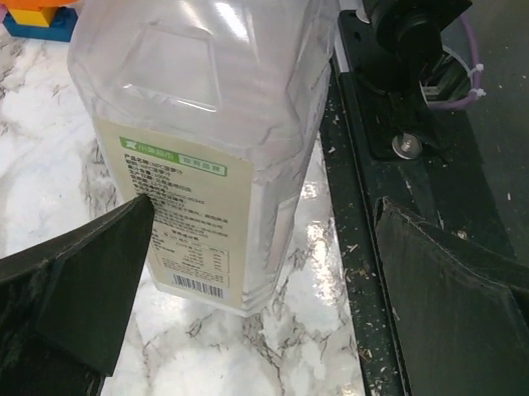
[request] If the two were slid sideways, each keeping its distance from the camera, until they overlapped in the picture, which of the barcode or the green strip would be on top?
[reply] The green strip.
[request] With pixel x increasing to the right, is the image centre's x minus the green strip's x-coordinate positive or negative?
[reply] Positive.
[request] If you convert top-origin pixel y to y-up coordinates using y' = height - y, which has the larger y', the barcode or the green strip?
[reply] The green strip.
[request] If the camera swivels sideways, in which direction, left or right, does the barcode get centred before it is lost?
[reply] Left.
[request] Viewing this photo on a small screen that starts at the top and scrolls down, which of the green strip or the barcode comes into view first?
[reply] The green strip.
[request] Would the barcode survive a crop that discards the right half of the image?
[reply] Yes.
